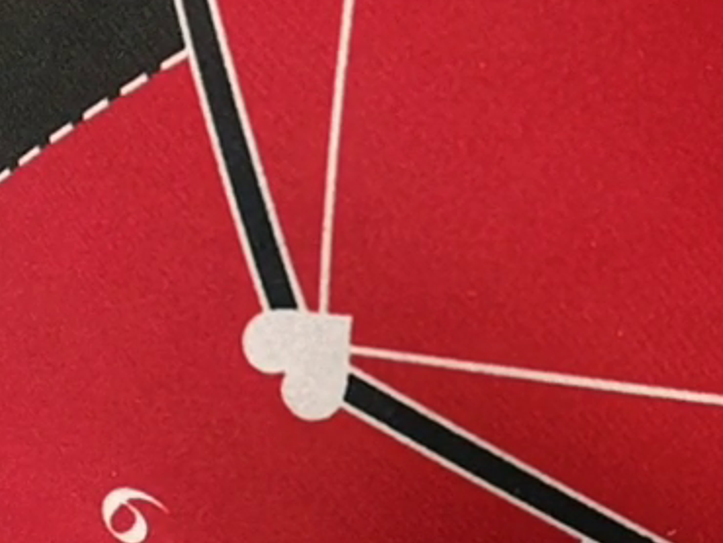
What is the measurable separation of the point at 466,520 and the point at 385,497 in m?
0.011

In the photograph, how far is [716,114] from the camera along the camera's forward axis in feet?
0.231

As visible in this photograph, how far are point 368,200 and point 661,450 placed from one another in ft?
0.161

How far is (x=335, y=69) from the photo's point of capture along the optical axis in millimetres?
83

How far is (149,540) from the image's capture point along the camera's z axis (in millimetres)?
101

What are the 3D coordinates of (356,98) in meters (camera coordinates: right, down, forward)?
(-0.001, -0.022, 0.082)

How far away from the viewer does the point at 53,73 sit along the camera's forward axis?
9.5 centimetres

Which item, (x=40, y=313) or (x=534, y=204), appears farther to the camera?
(x=40, y=313)

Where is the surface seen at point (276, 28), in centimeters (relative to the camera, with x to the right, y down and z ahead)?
(-1.2, -3.2, 8.4)

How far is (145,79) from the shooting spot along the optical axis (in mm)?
91

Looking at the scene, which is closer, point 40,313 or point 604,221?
point 604,221

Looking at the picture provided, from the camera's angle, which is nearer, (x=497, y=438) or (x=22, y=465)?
(x=497, y=438)

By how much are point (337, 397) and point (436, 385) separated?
1.4cm

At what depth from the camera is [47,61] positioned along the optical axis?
95mm

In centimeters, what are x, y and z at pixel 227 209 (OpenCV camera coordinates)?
(-1.8, -0.8, 8.9)

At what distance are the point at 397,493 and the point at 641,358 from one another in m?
0.037

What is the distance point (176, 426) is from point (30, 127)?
53mm

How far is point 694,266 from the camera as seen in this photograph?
0.073m

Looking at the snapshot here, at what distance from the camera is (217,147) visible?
0.088 metres

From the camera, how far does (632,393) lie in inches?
3.03

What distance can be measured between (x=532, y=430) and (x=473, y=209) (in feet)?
0.095
